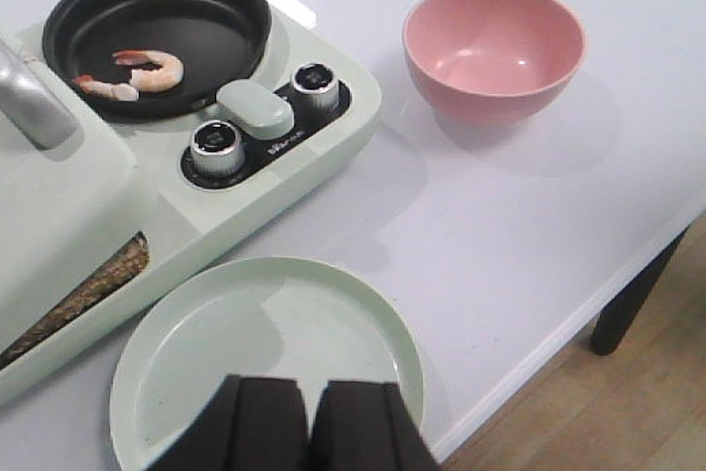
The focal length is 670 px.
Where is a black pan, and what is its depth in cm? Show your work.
Location: (211, 23)
Opposite edges: (44, 49), (263, 49)
Span in pixels = 263 - 44 = 219 px
Physical span ≈ 15.8 cm
Distance = focal length · physical span / span in pixels = 670 · 15.8 / 219 = 48.3 cm
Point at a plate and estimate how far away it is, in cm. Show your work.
Location: (302, 320)
Opposite edges: (113, 382), (406, 328)
Span in pixels = √((406 - 113)² + (382 - 328)²) = 298 px
Physical span ≈ 17.9 cm
Distance = focal length · physical span / span in pixels = 670 · 17.9 / 298 = 40.2 cm
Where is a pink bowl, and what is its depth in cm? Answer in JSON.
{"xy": [493, 48], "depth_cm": 54.4}
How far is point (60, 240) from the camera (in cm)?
33.6
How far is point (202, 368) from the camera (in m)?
0.415
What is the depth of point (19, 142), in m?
0.357
